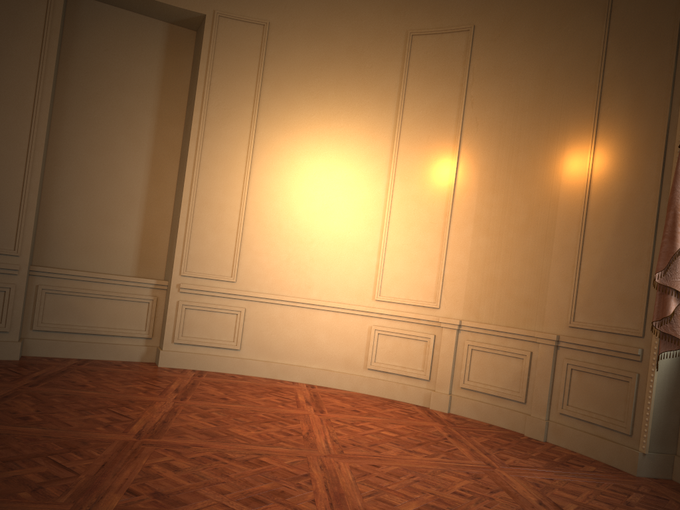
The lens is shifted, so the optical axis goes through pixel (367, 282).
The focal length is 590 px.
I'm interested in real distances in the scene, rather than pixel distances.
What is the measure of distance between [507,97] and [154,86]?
381 centimetres

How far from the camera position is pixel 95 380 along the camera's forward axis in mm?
5037

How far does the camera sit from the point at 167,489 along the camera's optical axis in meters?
2.80

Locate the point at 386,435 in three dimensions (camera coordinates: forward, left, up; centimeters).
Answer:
(438, -14, -114)

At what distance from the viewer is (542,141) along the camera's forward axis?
5248 mm

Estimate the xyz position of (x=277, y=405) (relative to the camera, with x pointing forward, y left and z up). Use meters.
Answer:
(4.97, 0.76, -1.04)

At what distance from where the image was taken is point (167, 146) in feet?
21.6

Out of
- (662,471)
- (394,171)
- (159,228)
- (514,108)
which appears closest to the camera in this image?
(662,471)

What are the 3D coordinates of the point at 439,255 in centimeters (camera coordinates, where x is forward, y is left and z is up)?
(582, -71, 26)

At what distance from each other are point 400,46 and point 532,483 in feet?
14.8

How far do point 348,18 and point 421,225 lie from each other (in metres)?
2.40

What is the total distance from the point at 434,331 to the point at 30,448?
3634mm

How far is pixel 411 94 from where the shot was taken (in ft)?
19.9

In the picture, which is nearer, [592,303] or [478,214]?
[592,303]

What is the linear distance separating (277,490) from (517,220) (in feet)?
11.2

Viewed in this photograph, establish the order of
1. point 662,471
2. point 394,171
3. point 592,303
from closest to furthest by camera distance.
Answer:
point 662,471, point 592,303, point 394,171

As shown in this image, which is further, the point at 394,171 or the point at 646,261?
the point at 394,171

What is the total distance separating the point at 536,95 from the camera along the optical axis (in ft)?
17.5

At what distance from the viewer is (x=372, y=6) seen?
626 cm

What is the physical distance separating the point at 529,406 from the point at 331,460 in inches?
86.2

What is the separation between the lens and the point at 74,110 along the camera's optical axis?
20.1 ft

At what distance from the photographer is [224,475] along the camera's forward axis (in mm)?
3083

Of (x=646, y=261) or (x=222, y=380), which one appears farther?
(x=222, y=380)
